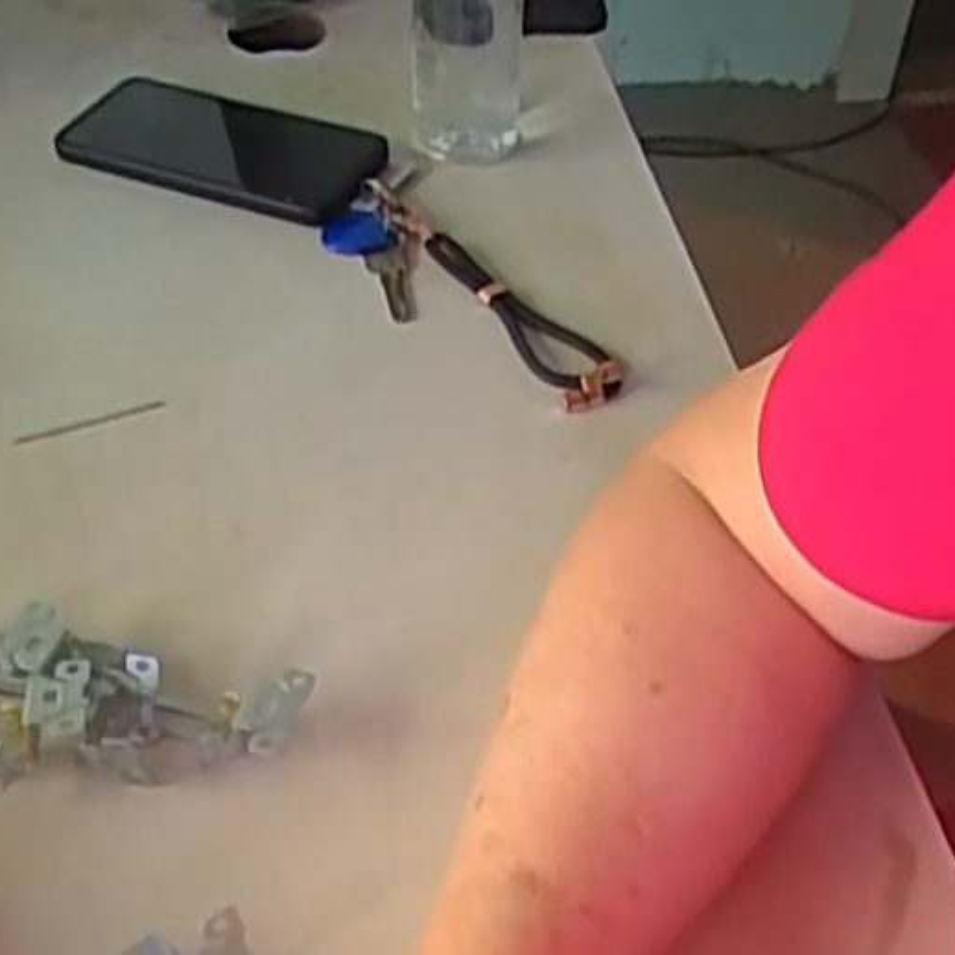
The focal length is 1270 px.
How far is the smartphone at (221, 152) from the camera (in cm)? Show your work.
Opposite edges: (76, 116), (364, 185)
Actual span across the view ≈ 15.7 cm
Apparent span = sqrt((364 - 76)^2 + (185 - 116)^2) = 296 px
Depth = focal length * actual span / apparent span = 1270 * 15.7 / 296 = 67.4 cm
